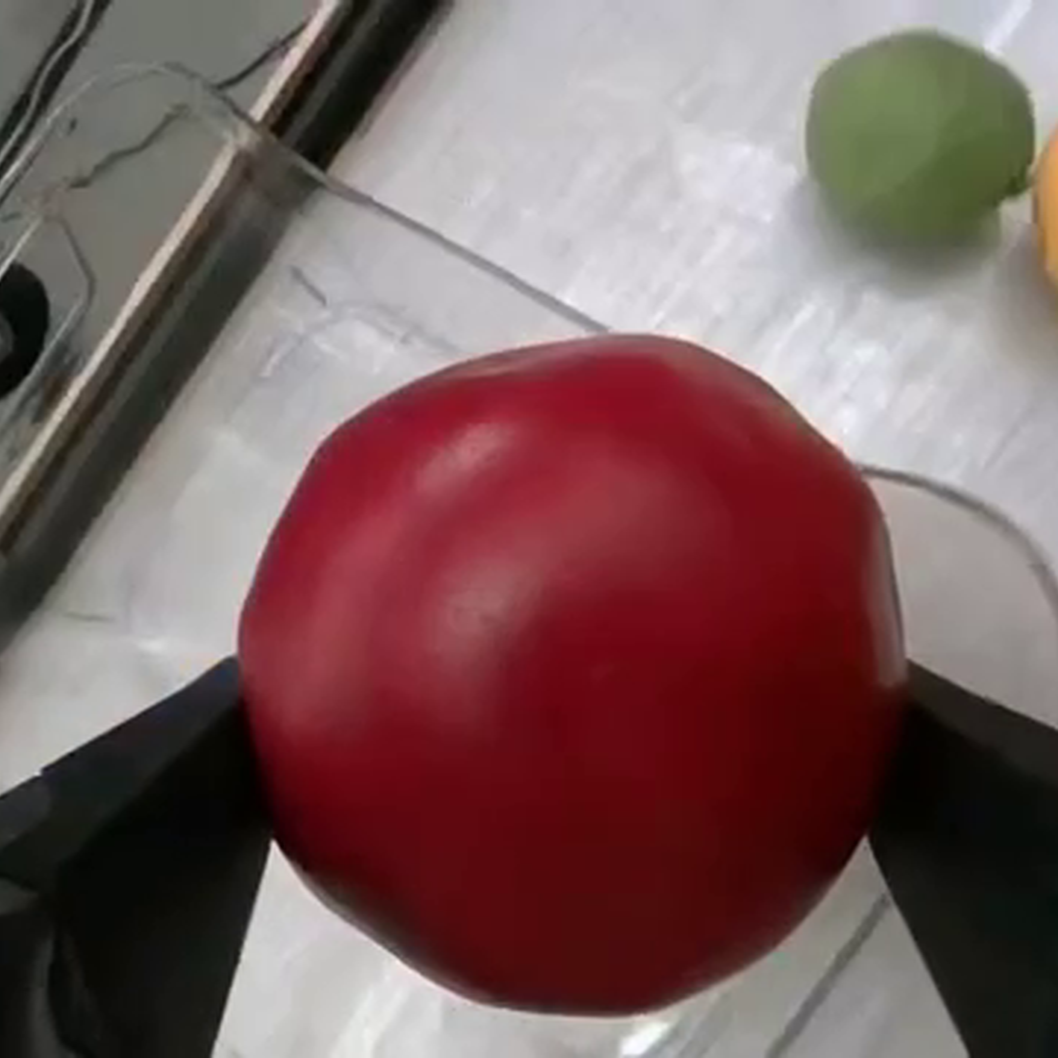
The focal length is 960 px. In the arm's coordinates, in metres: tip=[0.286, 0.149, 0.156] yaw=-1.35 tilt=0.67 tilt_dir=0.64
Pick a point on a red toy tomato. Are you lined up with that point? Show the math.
Red toy tomato: pixel (574, 662)
Going straight down, the gripper lands at: (565, 704)
Gap right in the image: about 0.009 m
Gap up in the image: about 0.000 m
Image right, in the arm's axes = (cos(yaw), sin(yaw)) = (cos(-1.35), sin(-1.35)) = (0.219, -0.976)
Image up, in the arm's axes = (-sin(yaw), cos(yaw)) = (0.976, 0.219)
Move = gap right * image right + gap up * image up = 0.009 * (0.219, -0.976) + 0.000 * (0.976, 0.219) = (0.002, -0.009) m
Target = tip + move = (0.286, 0.149) + (0.002, -0.009) = (0.288, 0.140) m
Distance to move = sqrt(0.002^2 + (-0.009)^2) = 0.009 m
Lined up (within 0.02 m)? 0.009 < 0.02, so yes
